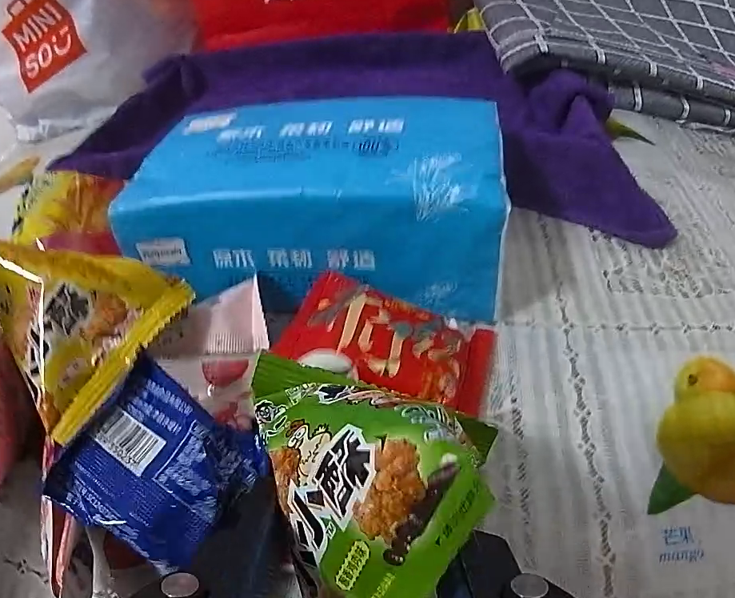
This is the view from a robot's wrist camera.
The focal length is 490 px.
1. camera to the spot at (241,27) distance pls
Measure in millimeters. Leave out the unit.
398
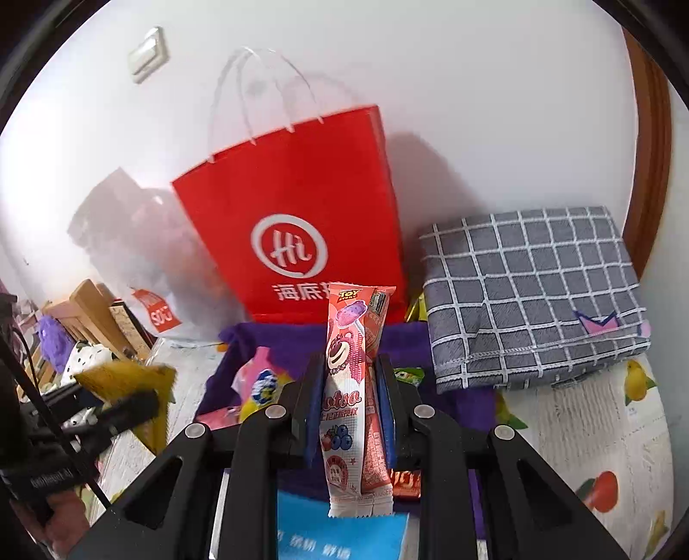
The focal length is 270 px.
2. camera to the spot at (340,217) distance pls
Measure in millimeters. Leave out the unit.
243
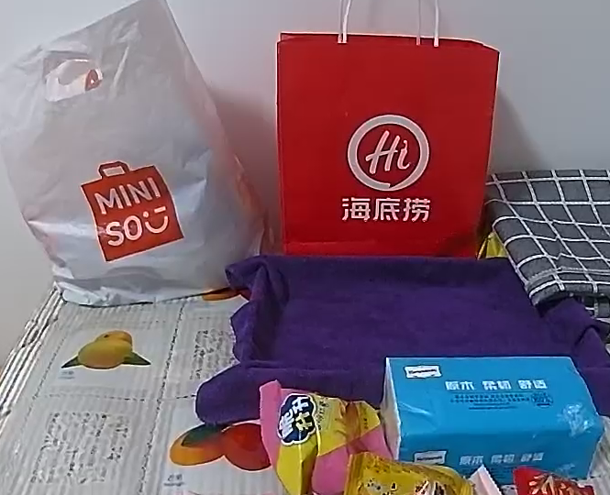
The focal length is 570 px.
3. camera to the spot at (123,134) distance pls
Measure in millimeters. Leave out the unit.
509
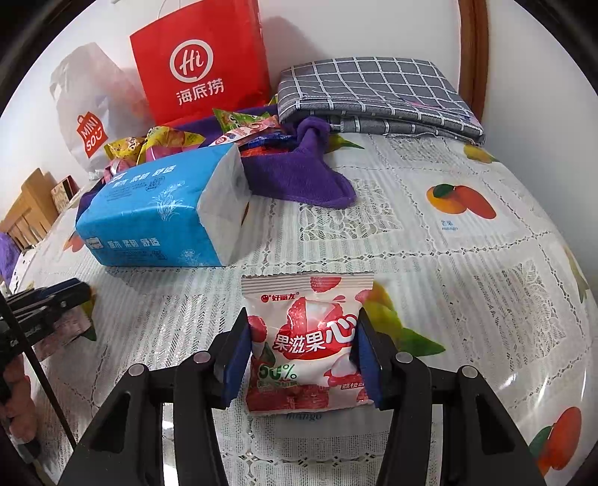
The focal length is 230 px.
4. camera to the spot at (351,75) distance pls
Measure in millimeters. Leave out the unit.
329
